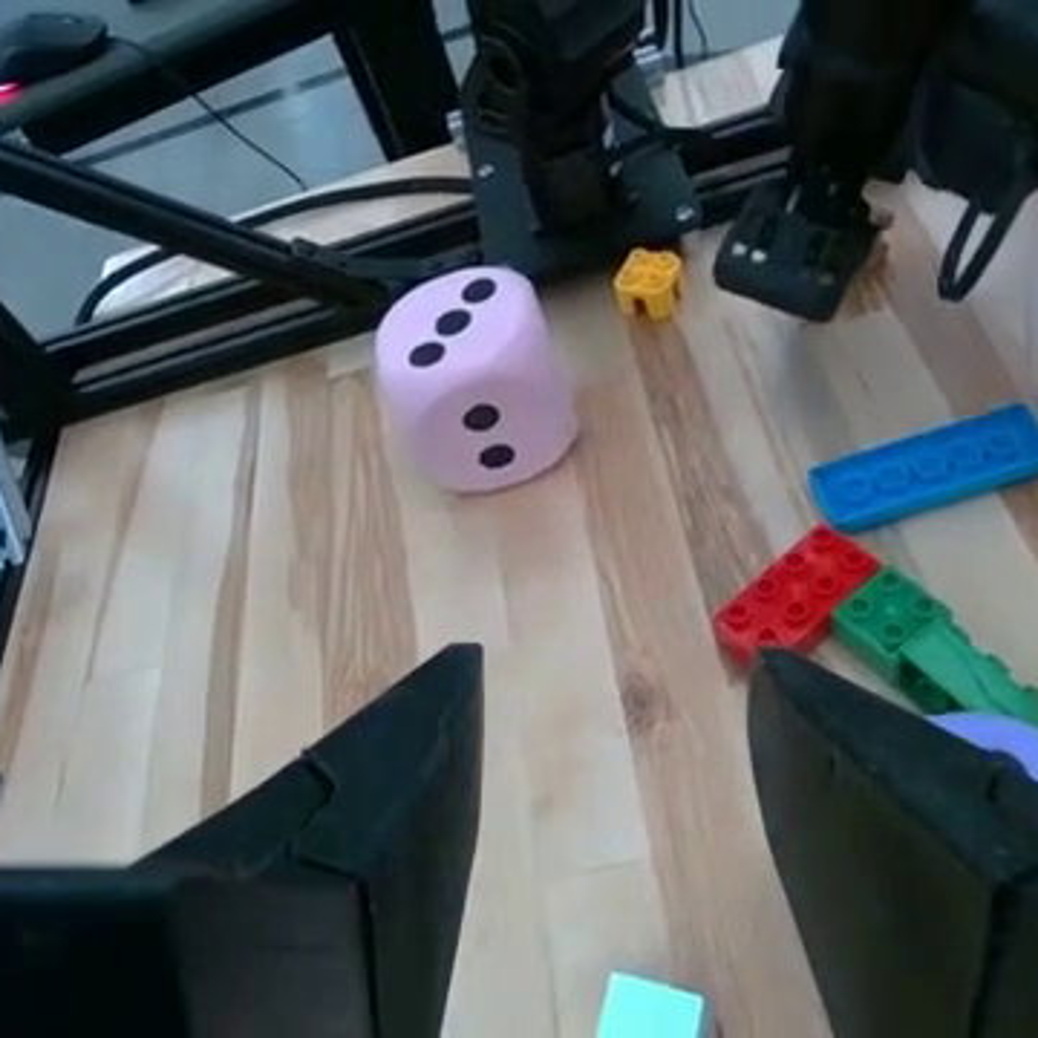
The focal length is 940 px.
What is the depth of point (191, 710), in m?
0.441
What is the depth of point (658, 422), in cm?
47.0
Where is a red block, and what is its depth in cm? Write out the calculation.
Location: (777, 618)
Edge pixels: (733, 656), (859, 549)
Size in pixels = √((859 − 733)² + (656 − 549)²) = 165 px
Real size ≈ 6.6 cm
Depth = focal length × real size ÷ size in pixels = 940 × 6.6 ÷ 165 = 37.6 cm
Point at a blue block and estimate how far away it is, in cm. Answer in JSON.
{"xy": [964, 459], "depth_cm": 39.8}
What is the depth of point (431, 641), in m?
0.428
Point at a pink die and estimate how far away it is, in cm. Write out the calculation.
Location: (477, 387)
Edge pixels: (433, 279), (510, 481)
Size in pixels = √((510 − 433)² + (481 − 279)²) = 216 px
Real size ≈ 10.3 cm
Depth = focal length × real size ÷ size in pixels = 940 × 10.3 ÷ 216 = 44.8 cm
